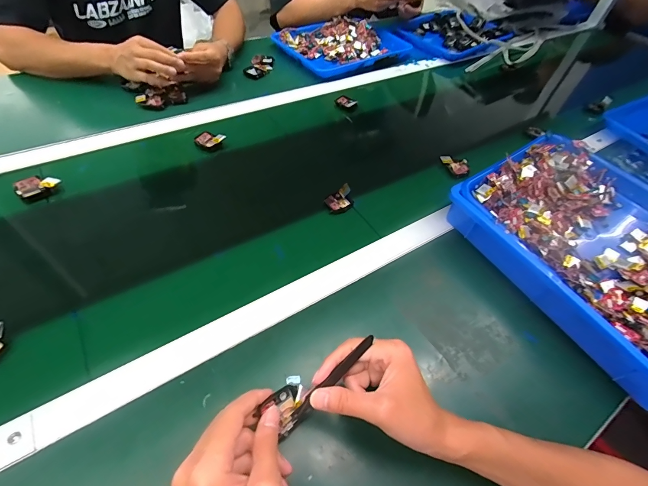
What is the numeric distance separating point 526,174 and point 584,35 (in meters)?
1.296

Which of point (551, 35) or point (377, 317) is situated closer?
point (377, 317)

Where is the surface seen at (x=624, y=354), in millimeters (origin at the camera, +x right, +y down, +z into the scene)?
(345, 128, 381)

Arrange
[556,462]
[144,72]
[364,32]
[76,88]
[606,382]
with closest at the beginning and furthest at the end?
[556,462]
[606,382]
[144,72]
[76,88]
[364,32]

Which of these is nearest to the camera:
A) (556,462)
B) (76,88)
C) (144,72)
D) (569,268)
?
(556,462)

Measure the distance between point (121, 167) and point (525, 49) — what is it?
125.2 centimetres

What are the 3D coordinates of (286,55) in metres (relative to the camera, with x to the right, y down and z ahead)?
(-0.092, -0.468, 0.829)

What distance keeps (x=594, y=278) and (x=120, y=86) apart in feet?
2.996

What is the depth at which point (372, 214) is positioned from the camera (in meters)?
0.803

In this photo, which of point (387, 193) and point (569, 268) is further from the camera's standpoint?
point (387, 193)

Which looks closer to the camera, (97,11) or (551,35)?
(97,11)

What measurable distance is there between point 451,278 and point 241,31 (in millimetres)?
803

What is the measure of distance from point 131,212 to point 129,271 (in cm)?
17.0

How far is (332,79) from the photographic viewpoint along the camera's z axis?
824 millimetres

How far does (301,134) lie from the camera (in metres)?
0.746

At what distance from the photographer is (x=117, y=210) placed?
0.923 meters

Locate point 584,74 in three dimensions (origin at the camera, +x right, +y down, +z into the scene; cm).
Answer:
(118.1, -76.5, 150.6)

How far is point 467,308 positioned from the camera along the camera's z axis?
457mm

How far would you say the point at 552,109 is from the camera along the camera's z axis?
4.868 ft

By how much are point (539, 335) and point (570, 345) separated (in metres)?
0.039

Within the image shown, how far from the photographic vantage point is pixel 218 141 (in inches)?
23.75

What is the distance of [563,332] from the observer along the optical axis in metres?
0.447

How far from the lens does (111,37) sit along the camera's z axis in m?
0.819
